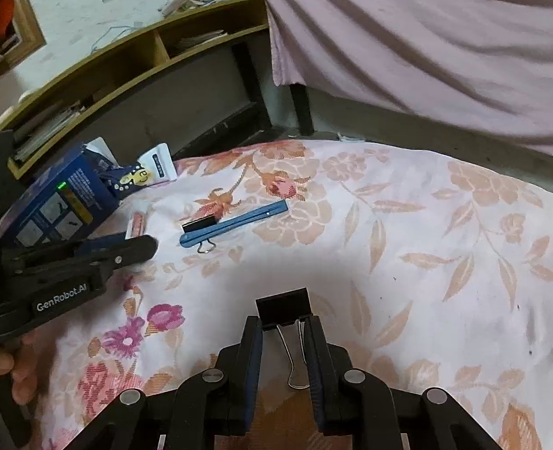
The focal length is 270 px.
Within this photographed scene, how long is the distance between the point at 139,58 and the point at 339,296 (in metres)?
0.942

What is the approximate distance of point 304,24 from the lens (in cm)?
75.1

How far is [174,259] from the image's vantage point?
0.175 m

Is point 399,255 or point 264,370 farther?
point 399,255

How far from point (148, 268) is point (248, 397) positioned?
5.25 inches

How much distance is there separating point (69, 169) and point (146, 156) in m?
0.091

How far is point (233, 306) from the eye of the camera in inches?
5.51

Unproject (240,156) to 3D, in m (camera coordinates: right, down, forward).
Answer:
(-0.033, -0.065, 0.250)

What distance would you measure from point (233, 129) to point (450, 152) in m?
0.981

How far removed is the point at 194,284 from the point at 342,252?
91mm

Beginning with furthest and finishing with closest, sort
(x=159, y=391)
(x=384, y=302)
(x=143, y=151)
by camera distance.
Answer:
(x=143, y=151), (x=384, y=302), (x=159, y=391)

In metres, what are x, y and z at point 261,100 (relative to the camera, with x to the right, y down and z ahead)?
(-0.079, -0.657, 1.321)

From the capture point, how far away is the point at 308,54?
838mm

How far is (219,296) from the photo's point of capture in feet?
0.480

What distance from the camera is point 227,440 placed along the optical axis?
0.083m

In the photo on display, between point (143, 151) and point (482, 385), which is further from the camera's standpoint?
point (143, 151)

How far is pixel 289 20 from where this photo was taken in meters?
0.765

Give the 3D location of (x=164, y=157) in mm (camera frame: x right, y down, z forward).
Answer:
(-125, -78, 280)

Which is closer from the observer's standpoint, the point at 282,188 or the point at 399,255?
the point at 399,255

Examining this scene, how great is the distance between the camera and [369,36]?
0.661m

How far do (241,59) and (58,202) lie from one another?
125.9cm

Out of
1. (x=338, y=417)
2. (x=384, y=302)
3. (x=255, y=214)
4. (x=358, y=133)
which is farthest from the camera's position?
(x=358, y=133)

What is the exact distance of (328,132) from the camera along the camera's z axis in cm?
121.5
